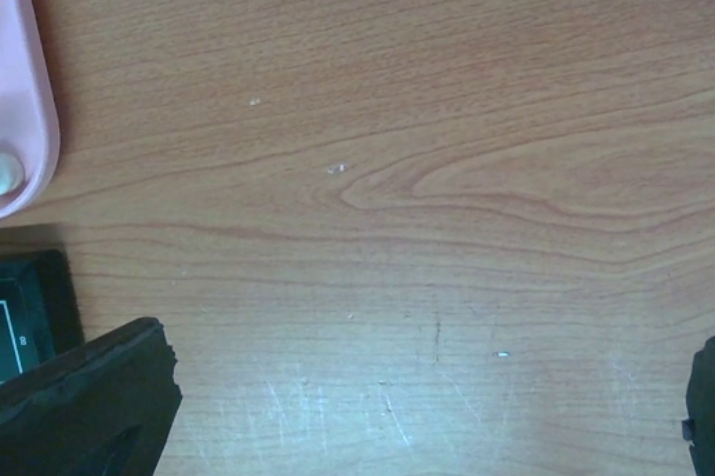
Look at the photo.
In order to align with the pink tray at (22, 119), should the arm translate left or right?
left
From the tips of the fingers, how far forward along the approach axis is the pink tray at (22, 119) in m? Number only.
0.118
